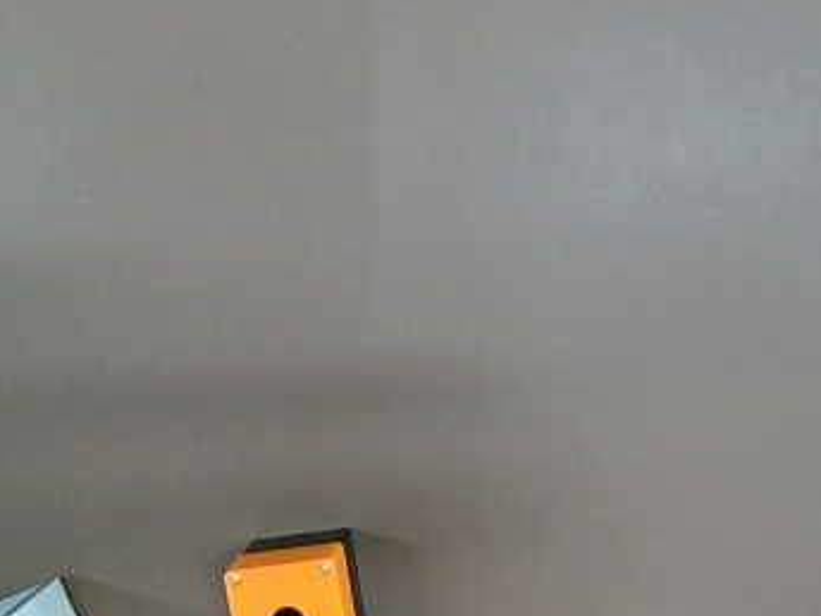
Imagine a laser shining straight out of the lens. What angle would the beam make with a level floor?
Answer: 82 degrees
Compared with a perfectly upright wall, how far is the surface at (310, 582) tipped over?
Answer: 87 degrees
